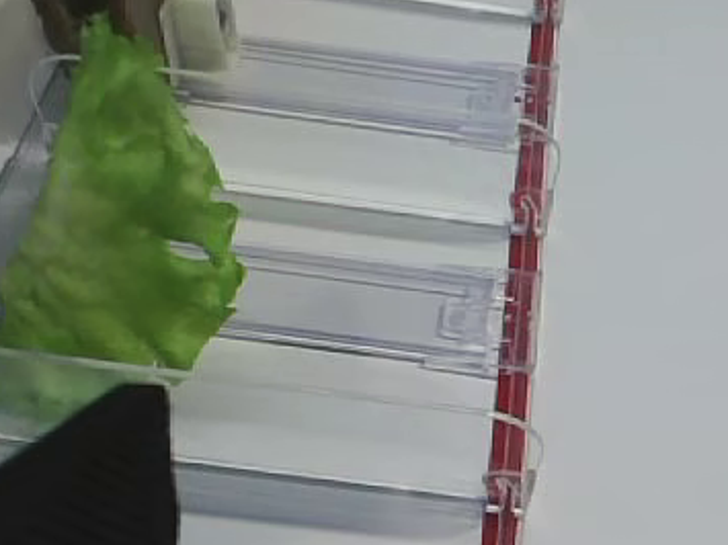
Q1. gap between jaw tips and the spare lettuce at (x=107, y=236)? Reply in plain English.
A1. Around 183 millimeters, I'd say.

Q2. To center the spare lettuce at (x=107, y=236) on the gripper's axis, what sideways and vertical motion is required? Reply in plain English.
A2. You'd move 98 millimeters left and 33 millimeters down.

